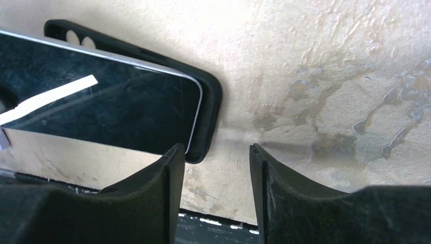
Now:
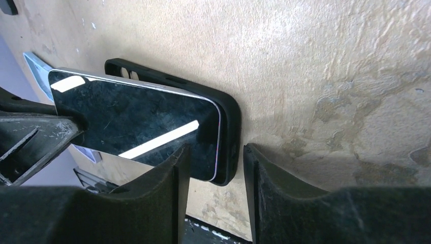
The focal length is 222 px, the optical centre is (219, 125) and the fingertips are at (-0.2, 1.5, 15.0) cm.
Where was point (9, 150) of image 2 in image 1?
out of view
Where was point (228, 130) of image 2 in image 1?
[209, 109]
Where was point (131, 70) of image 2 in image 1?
[86, 36]
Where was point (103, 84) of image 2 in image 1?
[51, 51]
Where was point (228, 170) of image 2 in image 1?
[203, 149]
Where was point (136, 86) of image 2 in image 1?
[103, 57]
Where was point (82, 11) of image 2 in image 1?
out of view
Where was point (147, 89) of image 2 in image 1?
[118, 63]
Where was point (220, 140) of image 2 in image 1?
[197, 118]
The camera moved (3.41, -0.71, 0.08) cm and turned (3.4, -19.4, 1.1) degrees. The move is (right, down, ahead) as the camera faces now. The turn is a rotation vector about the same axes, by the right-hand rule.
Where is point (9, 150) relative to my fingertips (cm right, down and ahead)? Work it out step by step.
Match in image 1: out of view, so can't triangulate
Depth: about 18.4 cm
Right of the camera: about -17.7 cm
Down from the camera: about 2.1 cm
From the fingertips = (right, down, depth) - fingertips = (-17.7, 2.1, 18.4) - (-0.2, 1.5, 15.0) = (-17.5, 0.6, 3.4) cm
Would closing now pinch that exact spot? no
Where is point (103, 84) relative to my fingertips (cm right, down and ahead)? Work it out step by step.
Match in image 1: (51, 51)
Lens distortion: small
Corrected for the turn = (51, 51) rotated by (-3.4, 19.4, -1.1) degrees = (149, 78)
Disparity in x = 149 - 103 = 46 px
Pixels from centre = 149 - 219 = -70 px
Depth = (focal length * move right - pixels from centre * move ahead) / disparity = (222 * 3.41 - (-70) * 0.08) / 46 = (757.02 - (-5.6)) / 46 = 762.62 / 46 = 16.6 cm
Right of the camera = (x - centre x) * depth / focal length = (103 - 219) * 16.6 / 222 = -8.7 cm
Down from the camera = (y - centre y) * depth / focal length = (84 - 125) * 16.6 / 222 = -3.1 cm
From the fingertips = (right, down, depth) - fingertips = (-8.7, -3.1, 16.6) - (-0.2, 1.5, 15.0) = (-8.5, -4.6, 1.6) cm
Would closing now pinch that exact spot? no
